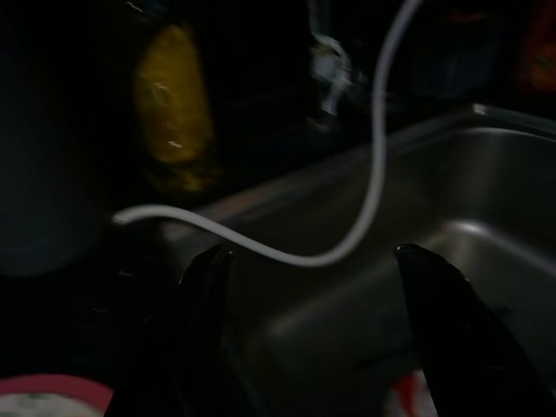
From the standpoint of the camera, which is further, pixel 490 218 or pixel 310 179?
pixel 490 218

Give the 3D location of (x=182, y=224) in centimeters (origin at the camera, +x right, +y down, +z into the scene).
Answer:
(-10.1, 1.7, 36.3)

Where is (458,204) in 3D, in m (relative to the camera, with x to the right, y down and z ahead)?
(0.285, -0.005, 0.564)

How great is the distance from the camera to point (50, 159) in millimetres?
265

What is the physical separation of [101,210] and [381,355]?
0.369 meters

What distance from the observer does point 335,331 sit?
18.57 inches

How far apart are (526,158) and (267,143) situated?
0.360 m

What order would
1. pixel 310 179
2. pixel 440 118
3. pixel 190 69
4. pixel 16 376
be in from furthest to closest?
1. pixel 440 118
2. pixel 310 179
3. pixel 190 69
4. pixel 16 376

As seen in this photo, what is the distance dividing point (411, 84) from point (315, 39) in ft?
0.681

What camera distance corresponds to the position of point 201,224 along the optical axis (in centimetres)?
35.5

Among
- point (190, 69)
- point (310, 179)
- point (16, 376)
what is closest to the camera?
point (16, 376)

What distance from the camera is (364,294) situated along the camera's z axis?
50.8 cm

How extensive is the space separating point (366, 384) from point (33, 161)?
41.0 centimetres

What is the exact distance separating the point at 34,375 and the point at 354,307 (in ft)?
1.265

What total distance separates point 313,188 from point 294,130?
3.90 inches

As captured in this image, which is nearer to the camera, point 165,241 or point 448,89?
point 165,241

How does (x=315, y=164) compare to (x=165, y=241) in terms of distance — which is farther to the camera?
(x=315, y=164)

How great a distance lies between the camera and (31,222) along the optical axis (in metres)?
0.268

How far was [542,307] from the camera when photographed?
47.3 cm

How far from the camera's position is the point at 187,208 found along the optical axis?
0.371 metres

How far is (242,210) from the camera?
39.0cm

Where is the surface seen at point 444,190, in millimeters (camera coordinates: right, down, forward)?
(257, -27, 552)

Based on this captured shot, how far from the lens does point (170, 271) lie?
29.4 cm
